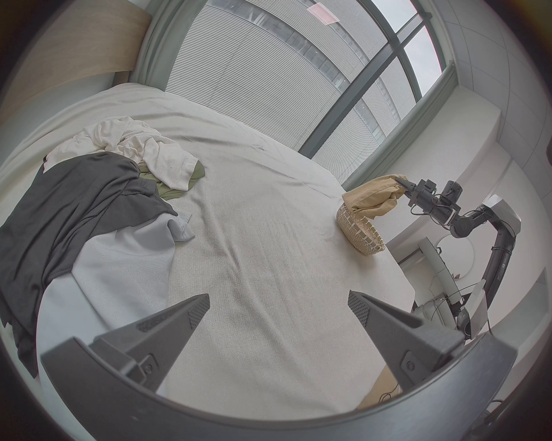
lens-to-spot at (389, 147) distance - 138 centimetres.
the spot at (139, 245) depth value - 15 centimetres.
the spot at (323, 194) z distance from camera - 79 centimetres.
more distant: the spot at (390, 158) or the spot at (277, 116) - The spot at (390, 158).
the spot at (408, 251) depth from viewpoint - 173 centimetres.
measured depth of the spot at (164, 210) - 19 centimetres.
